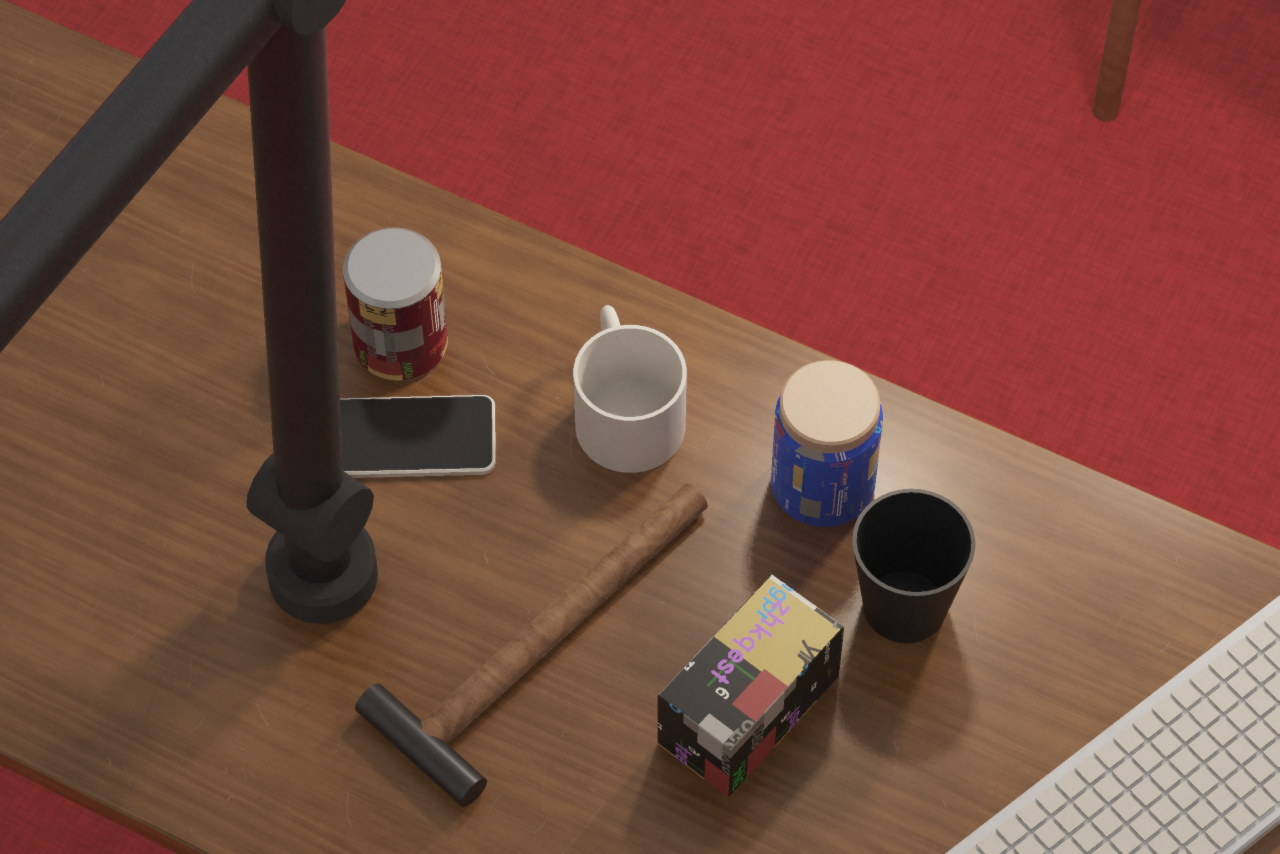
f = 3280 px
Input: Camera-to-point at (418, 723) range? A rough figure will do.
Output: ~2.4 m
Input: Along the viewing direction, how far away is the can at (396, 303)? A rough figure will do.
Output: ~2.5 m
Input: Compute the depth of the point at (106, 357) in camera coordinates. A rough figure will do.
Output: ~2.6 m
Input: What's the distance between the jar at (826, 443) and the hammer at (519, 655)? A rough figure will do.
Output: ~0.3 m
Input: Please tell me the depth of the hammer at (519, 655) as seen from the camera. A rough figure will do.
Output: ~2.4 m
